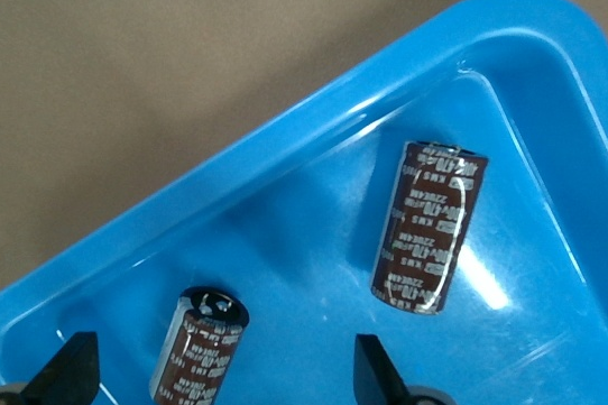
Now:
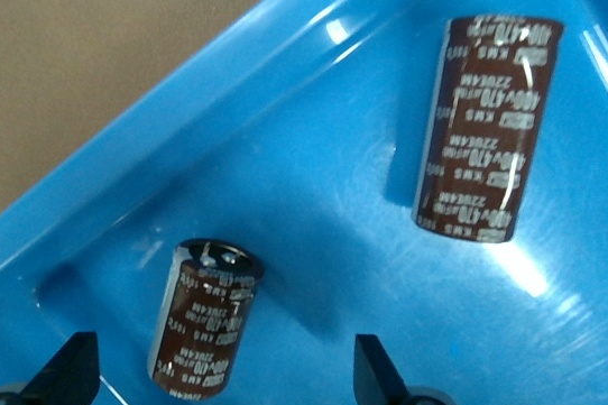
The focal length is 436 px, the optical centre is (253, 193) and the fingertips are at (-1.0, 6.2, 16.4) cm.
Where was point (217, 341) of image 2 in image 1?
[209, 374]
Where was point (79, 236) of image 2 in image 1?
[100, 279]
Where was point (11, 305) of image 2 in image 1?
[40, 335]
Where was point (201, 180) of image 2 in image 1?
[205, 238]
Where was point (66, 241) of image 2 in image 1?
[90, 284]
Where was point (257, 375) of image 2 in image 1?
[237, 398]
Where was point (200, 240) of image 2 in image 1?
[199, 288]
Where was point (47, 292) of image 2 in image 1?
[67, 321]
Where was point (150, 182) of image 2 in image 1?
[164, 239]
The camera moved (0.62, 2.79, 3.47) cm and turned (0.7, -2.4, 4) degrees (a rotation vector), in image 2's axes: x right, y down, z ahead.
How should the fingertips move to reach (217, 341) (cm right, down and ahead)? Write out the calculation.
Match in image 1: (209, 374)
Lens distortion: small
Corrected for the turn = (209, 374) rotated by (-0.7, 2.4, -4) degrees = (240, 382)
Parallax in y = 382 - 341 = 41 px
Pixels from centre = 382 - 193 = 189 px
Depth = (focal length * move down - pixels from centre * move ahead) / parallax = (436 * 2.79 - 189 * 3.47) / 41 = (1216.44 - 655.83) / 41 = 560.61 / 41 = 13.7 cm
Right of the camera = (x - centre x) * depth / focal length = (217 - 253) * 13.7 / 436 = -1.1 cm
Down from the camera = (y - centre y) * depth / focal length = (341 - 193) * 13.7 / 436 = 4.7 cm
From the fingertips = (right, down, depth) - fingertips = (-1.1, 4.7, 13.7) - (-1.0, 6.2, 16.4) = (-0.1, -1.5, -2.7) cm
Between the fingers? maybe
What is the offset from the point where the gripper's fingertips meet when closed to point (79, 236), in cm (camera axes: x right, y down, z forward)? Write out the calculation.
Match in image 1: (100, 279)
Lens distortion: small
Corrected for the turn = (100, 279) rotated by (-0.7, 2.4, -4) degrees = (126, 293)
Parallax in y = 293 - 236 = 57 px
Pixels from centre = 293 - 193 = 100 px
Depth = (focal length * move down - pixels from centre * move ahead) / parallax = (436 * 2.79 - 100 * 3.47) / 57 = (1216.44 - 347) / 57 = 869.44 / 57 = 15.3 cm
Right of the camera = (x - centre x) * depth / focal length = (79 - 253) * 15.3 / 436 = -6.1 cm
Down from the camera = (y - centre y) * depth / focal length = (236 - 193) * 15.3 / 436 = 1.5 cm
From the fingertips = (right, down, depth) - fingertips = (-6.1, 1.5, 15.3) - (-1.0, 6.2, 16.4) = (-5.1, -4.7, -1.1) cm
Between the fingers? no
